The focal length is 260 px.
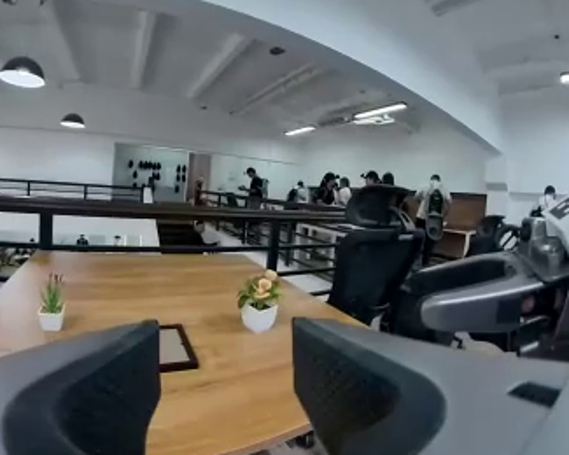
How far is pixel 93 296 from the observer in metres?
0.62

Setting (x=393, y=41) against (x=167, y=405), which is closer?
(x=167, y=405)

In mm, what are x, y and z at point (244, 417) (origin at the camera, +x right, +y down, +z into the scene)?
(-51, 304, 378)

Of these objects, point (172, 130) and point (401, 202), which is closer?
point (401, 202)

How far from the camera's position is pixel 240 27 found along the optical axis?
135.6cm

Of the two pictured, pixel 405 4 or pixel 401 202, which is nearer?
pixel 401 202

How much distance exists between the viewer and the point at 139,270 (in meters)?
0.90

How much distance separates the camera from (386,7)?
6.568 ft

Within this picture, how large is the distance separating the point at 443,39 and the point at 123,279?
4.00 m

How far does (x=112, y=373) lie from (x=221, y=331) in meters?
0.61

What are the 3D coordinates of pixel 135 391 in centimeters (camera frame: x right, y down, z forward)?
(-4.6, 5.6, 7.2)

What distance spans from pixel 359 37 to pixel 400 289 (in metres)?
1.86

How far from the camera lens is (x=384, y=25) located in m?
1.99

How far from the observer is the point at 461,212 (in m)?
4.75

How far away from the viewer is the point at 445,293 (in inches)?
8.03

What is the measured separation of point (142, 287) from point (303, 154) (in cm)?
545.1

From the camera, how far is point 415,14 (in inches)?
90.03

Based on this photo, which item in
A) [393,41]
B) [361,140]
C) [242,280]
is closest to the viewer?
[242,280]

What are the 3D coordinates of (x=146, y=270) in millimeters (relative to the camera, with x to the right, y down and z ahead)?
(-515, 175, 910)

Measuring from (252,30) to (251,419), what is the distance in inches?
73.40

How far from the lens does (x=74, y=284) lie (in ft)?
2.14

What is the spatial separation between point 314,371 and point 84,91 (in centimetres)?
585.4

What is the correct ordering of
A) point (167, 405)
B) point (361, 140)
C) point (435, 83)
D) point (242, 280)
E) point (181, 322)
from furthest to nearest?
point (361, 140)
point (435, 83)
point (242, 280)
point (181, 322)
point (167, 405)
